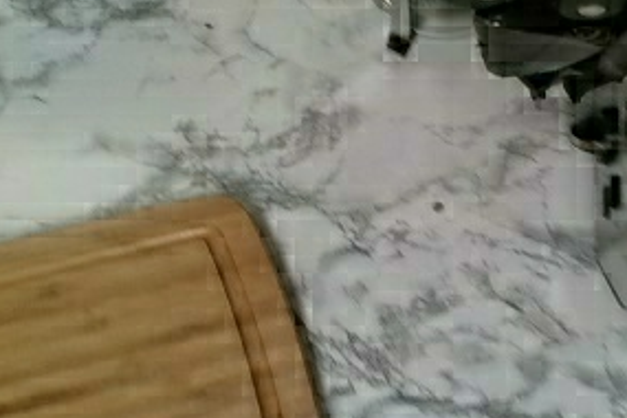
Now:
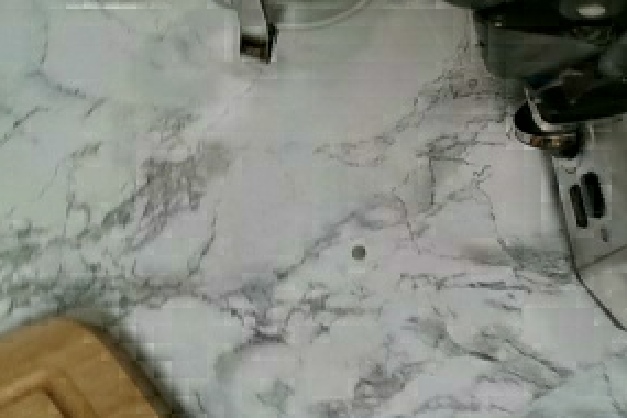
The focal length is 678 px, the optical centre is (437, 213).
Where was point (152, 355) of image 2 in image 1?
[279, 241]
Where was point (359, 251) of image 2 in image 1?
[438, 206]
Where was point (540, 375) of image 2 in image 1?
[551, 330]
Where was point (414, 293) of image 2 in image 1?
[472, 246]
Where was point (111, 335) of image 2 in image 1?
[255, 220]
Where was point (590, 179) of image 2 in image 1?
[615, 179]
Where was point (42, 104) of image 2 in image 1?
[242, 53]
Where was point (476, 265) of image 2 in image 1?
[523, 237]
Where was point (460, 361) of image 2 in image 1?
[494, 304]
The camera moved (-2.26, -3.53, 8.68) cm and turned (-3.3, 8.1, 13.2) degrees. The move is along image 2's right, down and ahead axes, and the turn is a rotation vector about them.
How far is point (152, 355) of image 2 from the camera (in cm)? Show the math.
In image 1: (279, 241)
Lens distortion: small
With the camera's turn undone = (279, 241) rotated by (3.3, -8.1, -13.2) degrees = (182, 251)
Disparity in y = 251 − 355 = -104 px
Pixels from centre = 251 − 213 = 38 px
Depth = (focal length × move down − pixels from centre × move ahead) ÷ disparity = (678 × (-3.53) − 38 × 8.68) ÷ (-104) = (-2393.34 − 329.84) ÷ (-104) = -2723.18 ÷ (-104) = 26.2 cm
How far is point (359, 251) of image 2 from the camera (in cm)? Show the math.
In image 1: (438, 206)
Lens distortion: small
With the camera's turn undone = (438, 206) rotated by (3.3, -8.1, -13.2) degrees = (336, 178)
Disparity in y = 178 − 251 = -73 px
Pixels from centre = 178 − 213 = -35 px
Depth = (focal length × move down − pixels from centre × move ahead) ÷ disparity = (678 × (-3.53) − (-35) × 8.68) ÷ (-73) = (-2393.34 − (-303.8)) ÷ (-73) = -2089.54 ÷ (-73) = 28.6 cm
